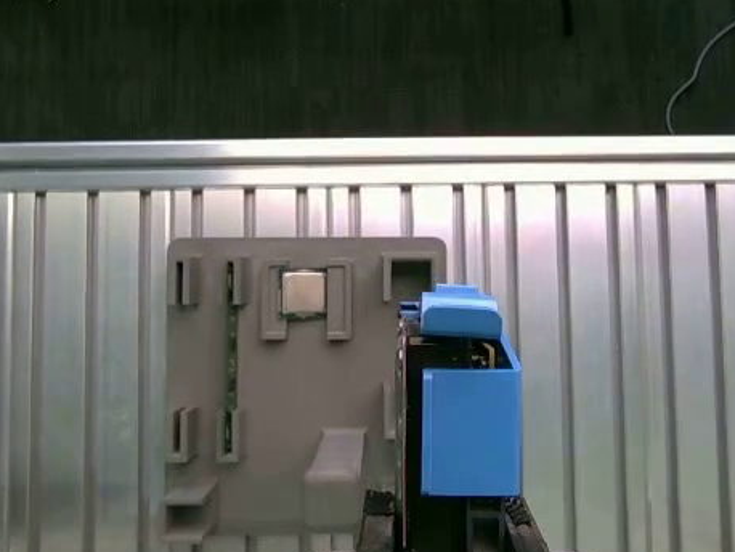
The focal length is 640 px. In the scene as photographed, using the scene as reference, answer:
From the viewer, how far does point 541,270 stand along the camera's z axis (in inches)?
18.80

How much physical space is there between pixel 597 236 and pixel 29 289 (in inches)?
16.96

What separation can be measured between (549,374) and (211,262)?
0.872ft

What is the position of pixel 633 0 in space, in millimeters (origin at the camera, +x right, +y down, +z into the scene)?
(567, -588, 1291)

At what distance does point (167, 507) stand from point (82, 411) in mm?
105

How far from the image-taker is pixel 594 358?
474 millimetres

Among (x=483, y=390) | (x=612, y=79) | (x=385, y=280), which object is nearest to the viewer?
(x=483, y=390)

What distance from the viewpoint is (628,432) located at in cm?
47.1

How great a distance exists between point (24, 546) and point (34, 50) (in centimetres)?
116.0

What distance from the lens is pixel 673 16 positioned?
1.29 m

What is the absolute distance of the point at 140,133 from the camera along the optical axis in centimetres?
131.5

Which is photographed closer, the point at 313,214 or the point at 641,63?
the point at 313,214

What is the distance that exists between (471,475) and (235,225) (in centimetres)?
38.8

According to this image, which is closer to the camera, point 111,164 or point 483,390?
point 483,390

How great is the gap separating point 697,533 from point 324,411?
0.29m

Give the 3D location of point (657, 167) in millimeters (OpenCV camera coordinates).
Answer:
(225, -84, 476)

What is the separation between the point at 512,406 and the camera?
0.12 m

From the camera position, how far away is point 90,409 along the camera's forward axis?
0.48 meters

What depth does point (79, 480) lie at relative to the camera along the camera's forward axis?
484 millimetres

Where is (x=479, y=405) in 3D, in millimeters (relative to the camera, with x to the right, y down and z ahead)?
(22, 25, 123)

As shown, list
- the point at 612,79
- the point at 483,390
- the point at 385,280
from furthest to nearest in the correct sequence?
the point at 612,79 > the point at 385,280 > the point at 483,390

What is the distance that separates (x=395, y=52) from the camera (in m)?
1.30

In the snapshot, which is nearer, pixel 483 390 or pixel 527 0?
pixel 483 390
